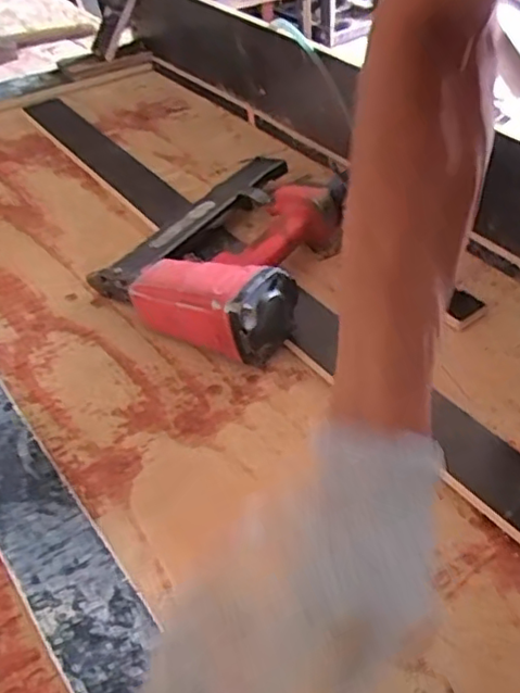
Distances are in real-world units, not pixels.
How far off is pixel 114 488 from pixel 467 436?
29.4 cm

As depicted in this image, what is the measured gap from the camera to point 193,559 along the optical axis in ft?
1.63

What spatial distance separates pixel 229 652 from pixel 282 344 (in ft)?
1.25

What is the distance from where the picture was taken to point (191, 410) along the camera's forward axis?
614 millimetres

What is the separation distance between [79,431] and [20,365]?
0.370 ft

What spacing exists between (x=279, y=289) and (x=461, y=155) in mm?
290

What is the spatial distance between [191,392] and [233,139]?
1.798ft

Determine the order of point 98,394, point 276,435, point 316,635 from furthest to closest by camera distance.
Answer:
1. point 98,394
2. point 276,435
3. point 316,635

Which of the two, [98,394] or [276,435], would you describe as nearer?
[276,435]

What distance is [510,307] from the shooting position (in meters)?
0.69

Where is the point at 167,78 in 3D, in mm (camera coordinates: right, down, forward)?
(-156, -468, 1204)

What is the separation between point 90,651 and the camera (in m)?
0.44

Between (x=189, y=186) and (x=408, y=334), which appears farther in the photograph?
(x=189, y=186)

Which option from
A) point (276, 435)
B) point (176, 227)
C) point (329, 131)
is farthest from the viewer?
point (329, 131)

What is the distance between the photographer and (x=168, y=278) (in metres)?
0.65

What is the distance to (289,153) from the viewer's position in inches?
37.77

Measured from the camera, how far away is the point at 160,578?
1.602 ft

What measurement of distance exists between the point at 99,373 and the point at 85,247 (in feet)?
0.74

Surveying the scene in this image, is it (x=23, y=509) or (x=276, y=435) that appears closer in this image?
(x=23, y=509)

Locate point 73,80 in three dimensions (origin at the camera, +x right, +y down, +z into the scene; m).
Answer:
(-0.310, -0.450, 1.187)

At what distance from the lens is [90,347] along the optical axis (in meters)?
0.69

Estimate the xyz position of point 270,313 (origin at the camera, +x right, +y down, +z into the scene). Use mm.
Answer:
(12, -30, 612)

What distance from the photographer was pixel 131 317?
2.365ft
